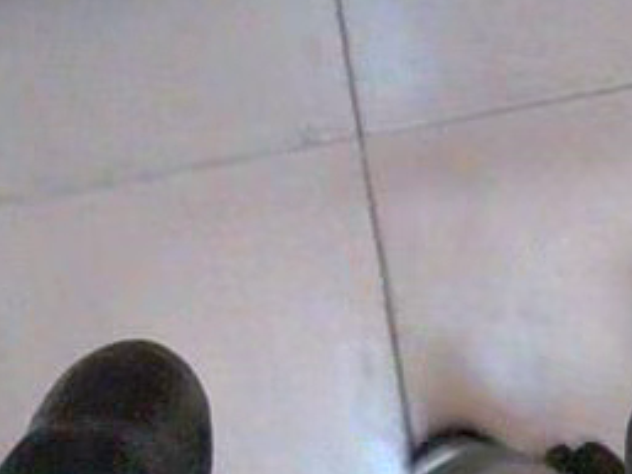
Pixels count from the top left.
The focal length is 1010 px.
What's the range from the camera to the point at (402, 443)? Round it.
0.63 m
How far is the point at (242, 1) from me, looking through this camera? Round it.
0.67 m
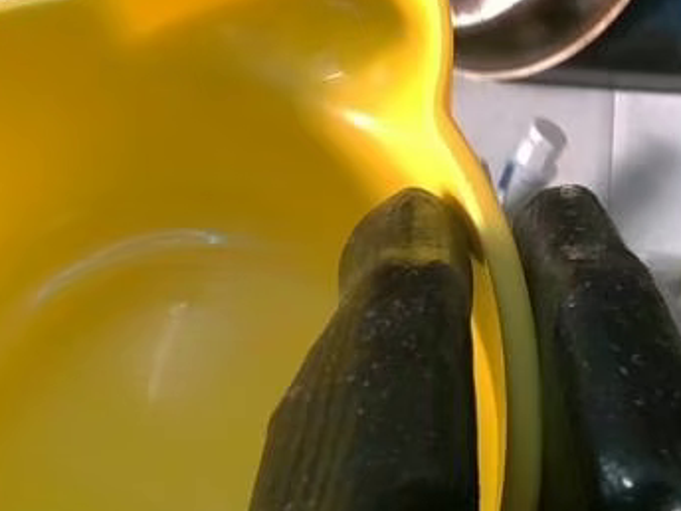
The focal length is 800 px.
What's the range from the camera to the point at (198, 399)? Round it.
0.14 m
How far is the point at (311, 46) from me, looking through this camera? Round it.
0.13 m
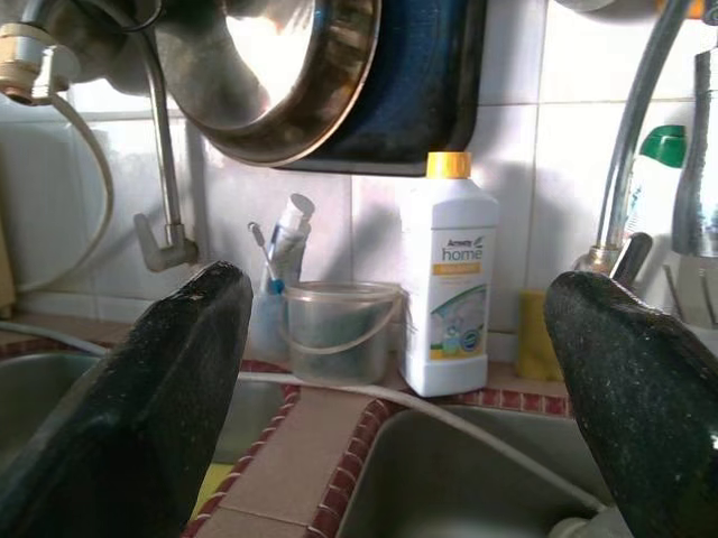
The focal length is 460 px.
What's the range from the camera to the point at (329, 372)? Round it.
0.42 m
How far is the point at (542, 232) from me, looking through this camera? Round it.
0.46 m
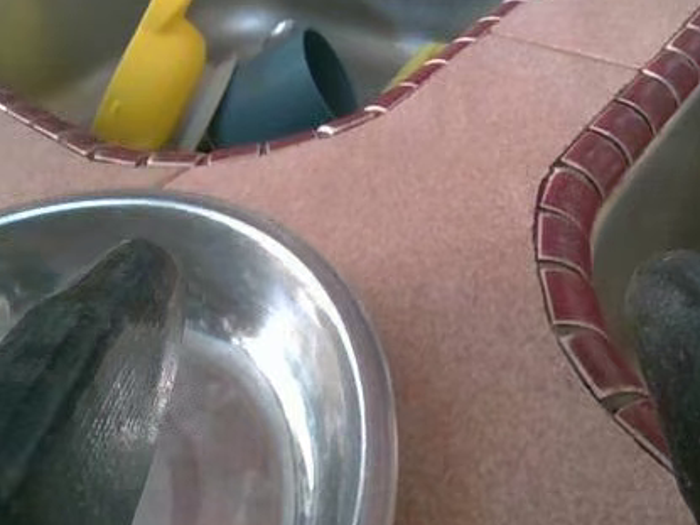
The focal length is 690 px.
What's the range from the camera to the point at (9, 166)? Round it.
0.24 m
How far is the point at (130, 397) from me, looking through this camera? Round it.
0.08 m
